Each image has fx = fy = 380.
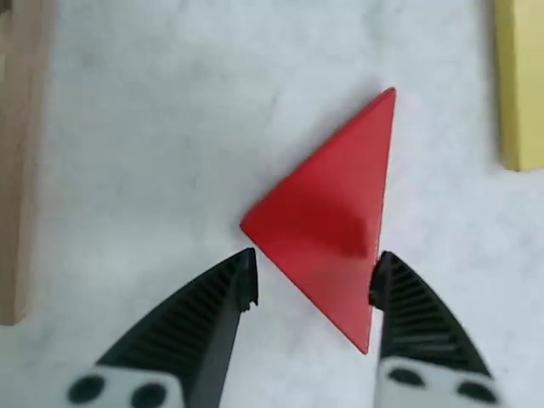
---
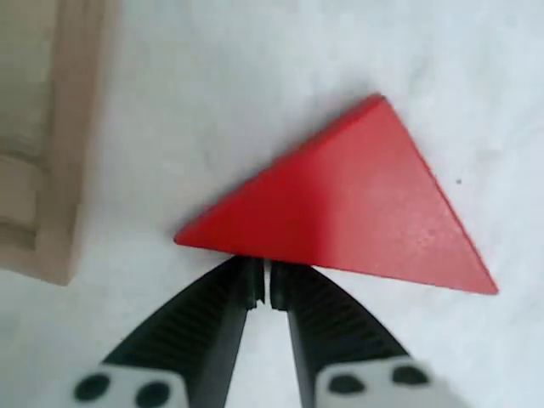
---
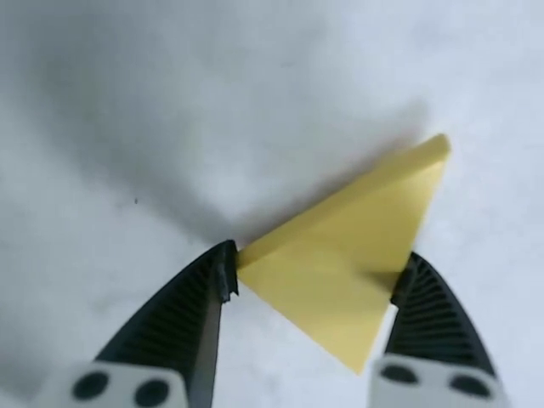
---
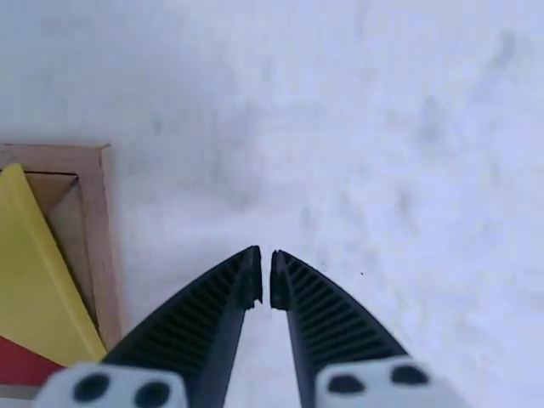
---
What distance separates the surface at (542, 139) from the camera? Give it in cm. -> 13.2
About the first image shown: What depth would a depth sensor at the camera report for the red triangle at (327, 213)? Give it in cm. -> 14.1
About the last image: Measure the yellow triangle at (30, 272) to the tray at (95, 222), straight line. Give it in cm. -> 3.3
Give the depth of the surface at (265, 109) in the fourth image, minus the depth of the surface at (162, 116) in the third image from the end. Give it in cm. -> 3.1
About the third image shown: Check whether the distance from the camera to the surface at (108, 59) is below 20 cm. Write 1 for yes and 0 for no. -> 1
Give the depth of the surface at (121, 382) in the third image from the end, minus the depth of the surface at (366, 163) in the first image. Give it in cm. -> -6.1
